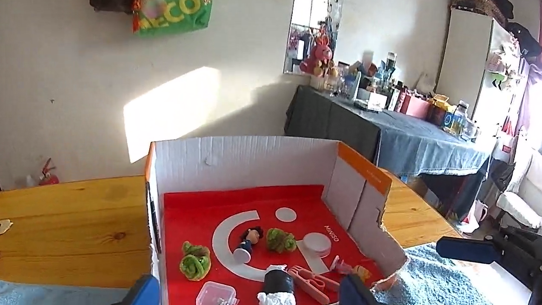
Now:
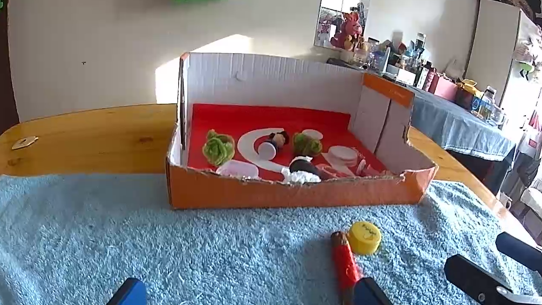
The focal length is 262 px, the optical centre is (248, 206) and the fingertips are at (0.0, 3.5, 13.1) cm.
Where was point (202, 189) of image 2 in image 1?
out of view
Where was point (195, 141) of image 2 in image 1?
[171, 237]
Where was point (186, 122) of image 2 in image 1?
[159, 223]
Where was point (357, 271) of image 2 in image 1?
out of view
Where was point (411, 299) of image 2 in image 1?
out of view
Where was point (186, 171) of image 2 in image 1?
out of view
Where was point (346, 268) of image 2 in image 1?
out of view
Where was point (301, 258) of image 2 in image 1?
out of view
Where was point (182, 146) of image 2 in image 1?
[159, 257]
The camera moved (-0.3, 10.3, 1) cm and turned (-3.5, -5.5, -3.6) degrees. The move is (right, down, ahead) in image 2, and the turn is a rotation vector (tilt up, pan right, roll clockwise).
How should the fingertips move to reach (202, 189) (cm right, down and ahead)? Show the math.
Same point in image 1: out of view, so can't triangulate
Depth ≈ 20.5 cm
Right of the camera = (x − centre x) × depth ÷ focal length = (202 − 248) × 20.5 ÷ 262 = -3.6 cm
Down from the camera = (y − centre y) × depth ÷ focal length = (189 − 206) × 20.5 ÷ 262 = -1.3 cm
Offset = (right, down, depth) − fingertips = (-3.6, -1.3, 20.5) − (0.0, 3.5, 13.1) = (-3.6, -4.8, 7.4) cm
Would the fingertips close on that exact spot? no
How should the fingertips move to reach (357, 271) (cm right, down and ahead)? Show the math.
Same point in image 1: out of view, so can't triangulate
Depth ≈ 17.4 cm
Right of the camera ≈ 7.9 cm
Down from the camera ≈ 4.7 cm
Offset = (right, down, depth) − fingertips = (7.9, 4.7, 17.4) − (0.0, 3.5, 13.1) = (7.9, 1.2, 4.3) cm
Would the fingertips close on that exact spot? no
